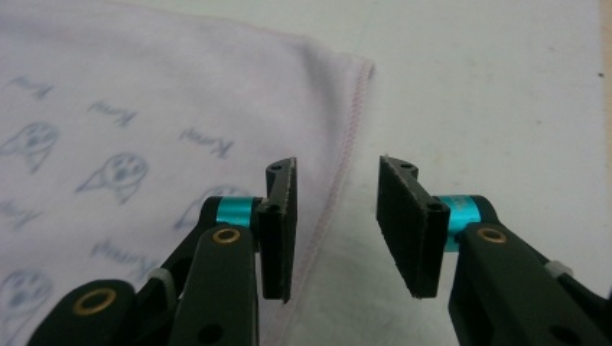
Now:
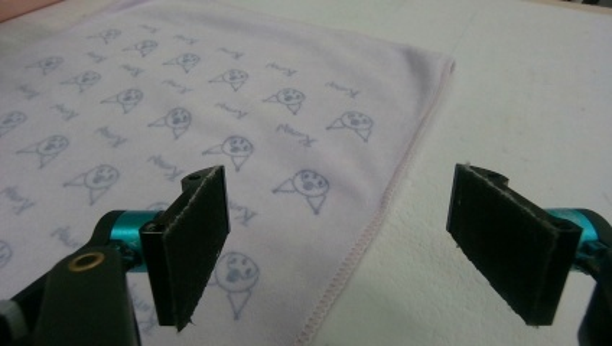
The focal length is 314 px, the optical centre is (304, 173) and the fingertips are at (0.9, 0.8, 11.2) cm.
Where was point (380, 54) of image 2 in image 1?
[265, 58]
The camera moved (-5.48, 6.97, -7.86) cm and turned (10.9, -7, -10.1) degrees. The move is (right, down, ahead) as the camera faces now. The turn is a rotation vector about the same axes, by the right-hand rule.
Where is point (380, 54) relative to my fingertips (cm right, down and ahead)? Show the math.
In image 1: (265, 58)
Lens distortion: small
With the camera's turn undone = (265, 58) rotated by (-10.9, 7, 10.1) degrees = (319, 121)
Shift in y = 121 - 54 = 67 px
Pixels from centre = 121 - 173 = -52 px
Depth = (focal length × move down - pixels from centre × move ahead) / shift = (314 × 6.97 - (-52) × (-7.86)) / 67 = (2188.58 - 408.72) / 67 = 1779.86 / 67 = 26.6 cm
Right of the camera = (x - centre x) × depth / focal length = (380 - 304) × 26.6 / 314 = 6.4 cm
Down from the camera = (y - centre y) × depth / focal length = (54 - 173) × 26.6 / 314 = -10.1 cm
Offset = (right, down, depth) - fingertips = (6.4, -10.1, 26.6) - (0.9, 0.8, 11.2) = (5.5, -10.9, 15.4) cm
Between the fingers? no
